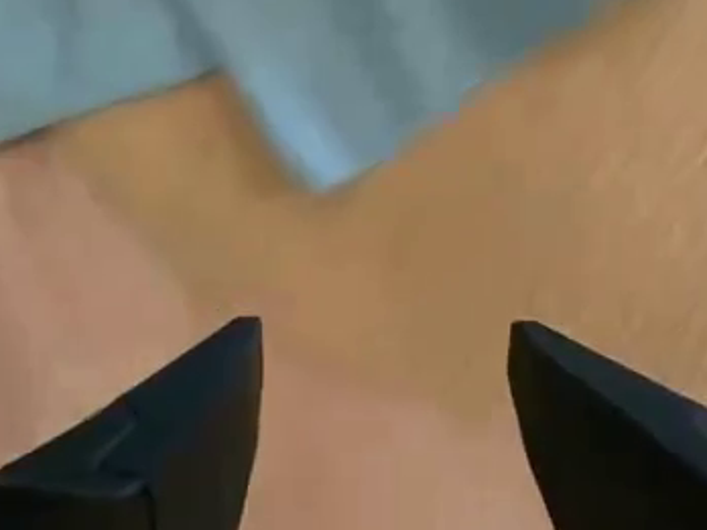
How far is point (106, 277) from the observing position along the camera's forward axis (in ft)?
0.599

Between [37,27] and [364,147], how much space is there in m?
0.106

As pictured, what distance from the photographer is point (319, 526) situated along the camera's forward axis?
170 mm

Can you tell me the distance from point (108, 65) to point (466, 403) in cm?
13.4

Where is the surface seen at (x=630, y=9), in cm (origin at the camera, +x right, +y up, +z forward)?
(6.5, 6.1, 15.4)

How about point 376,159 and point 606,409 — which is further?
point 376,159

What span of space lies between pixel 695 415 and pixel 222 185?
0.131 metres

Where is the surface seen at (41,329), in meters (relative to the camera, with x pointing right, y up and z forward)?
(-0.090, -0.019, 0.187)

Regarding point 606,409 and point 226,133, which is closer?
point 606,409

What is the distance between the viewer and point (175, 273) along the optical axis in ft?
0.584

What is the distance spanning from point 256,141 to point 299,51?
26 millimetres

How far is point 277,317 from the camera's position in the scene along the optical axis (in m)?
0.172

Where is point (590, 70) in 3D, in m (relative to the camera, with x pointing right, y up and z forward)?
(0.056, 0.047, 0.156)

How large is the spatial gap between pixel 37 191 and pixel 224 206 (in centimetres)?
5.9

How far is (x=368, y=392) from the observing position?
0.549ft

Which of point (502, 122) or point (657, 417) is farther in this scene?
point (502, 122)

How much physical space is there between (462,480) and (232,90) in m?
0.117

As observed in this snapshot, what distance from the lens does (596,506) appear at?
0.080 metres

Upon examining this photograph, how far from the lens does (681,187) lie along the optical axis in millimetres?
152

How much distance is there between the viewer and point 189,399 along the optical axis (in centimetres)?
7.4

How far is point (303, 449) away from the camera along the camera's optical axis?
0.171 meters
